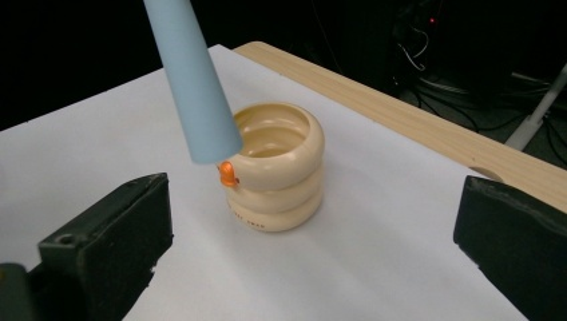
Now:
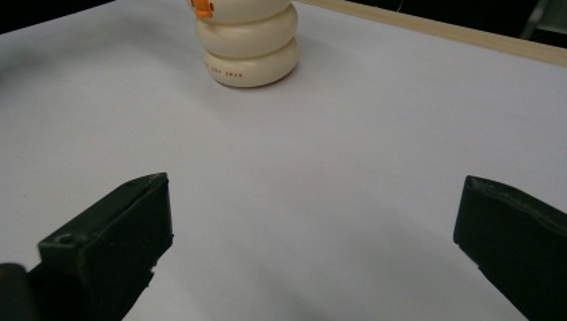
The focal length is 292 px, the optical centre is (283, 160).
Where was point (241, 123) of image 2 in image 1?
[261, 283]
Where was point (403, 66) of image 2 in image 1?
[430, 211]
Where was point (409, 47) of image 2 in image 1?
[438, 181]
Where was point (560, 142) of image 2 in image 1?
out of view
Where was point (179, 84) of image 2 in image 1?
[202, 213]
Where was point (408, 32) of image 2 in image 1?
[437, 156]
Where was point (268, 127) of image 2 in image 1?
[288, 294]
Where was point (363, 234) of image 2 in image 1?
out of view
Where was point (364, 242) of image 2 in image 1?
out of view
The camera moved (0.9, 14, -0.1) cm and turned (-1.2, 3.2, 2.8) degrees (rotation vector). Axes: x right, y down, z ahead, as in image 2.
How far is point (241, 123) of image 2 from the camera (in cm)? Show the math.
In image 1: (261, 283)
Lens distortion: small
Corrected for the turn = (261, 283) rotated by (1.2, -3.2, -2.8) degrees = (251, 278)
Shift in y = 278 - 123 = 155 px
Pixels from centre = 278 - 160 = 118 px
Depth = (focal length * move down - pixels from centre * move ahead) / shift = (292 * 14 - 118 * (-0.1)) / 155 = (4088 - (-11.8)) / 155 = 4099.8 / 155 = 26.5 cm
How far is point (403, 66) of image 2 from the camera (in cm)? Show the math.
In image 1: (430, 211)
Lens distortion: small
Corrected for the turn = (430, 211) rotated by (1.2, -3.2, -2.8) degrees = (412, 197)
Shift in y = 197 - 66 = 131 px
Pixels from centre = 197 - 160 = 37 px
Depth = (focal length * move down - pixels from centre * move ahead) / shift = (292 * 14 - 37 * (-0.1)) / 131 = (4088 - (-3.7)) / 131 = 4091.7 / 131 = 31.2 cm
